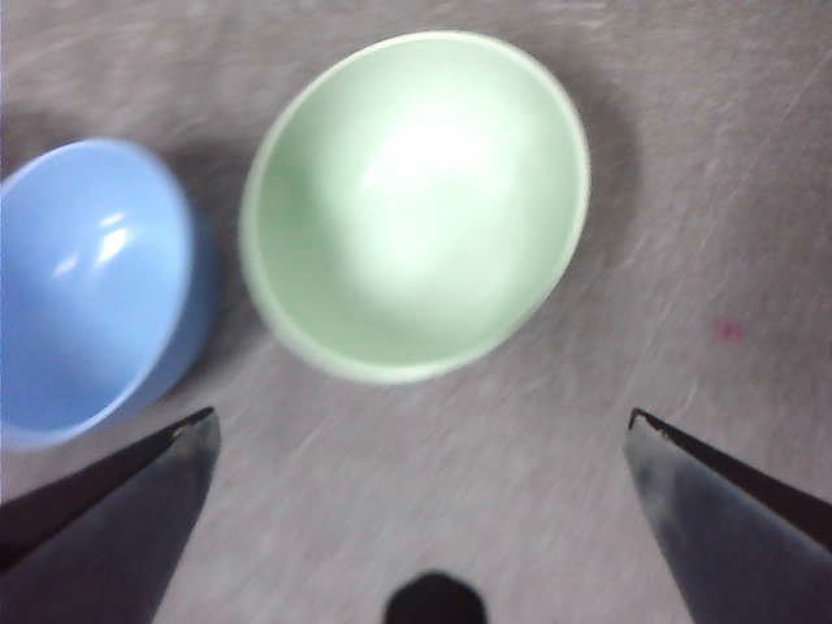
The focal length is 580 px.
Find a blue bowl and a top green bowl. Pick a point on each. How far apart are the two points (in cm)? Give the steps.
Blue bowl: pixel (108, 282), depth ~ 32.2 cm
Top green bowl: pixel (417, 189), depth ~ 28.0 cm
Gap across the image ~ 17.5 cm
Depth gap = 32.2 - 28.0 = 4.2 cm
Total distance = sqrt(gap across the image**2 + depth gap**2) = sqrt(17.5**2 + 4.2**2) = 18.0 cm
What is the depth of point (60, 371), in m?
0.30
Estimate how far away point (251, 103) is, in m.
0.32
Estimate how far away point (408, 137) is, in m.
0.27
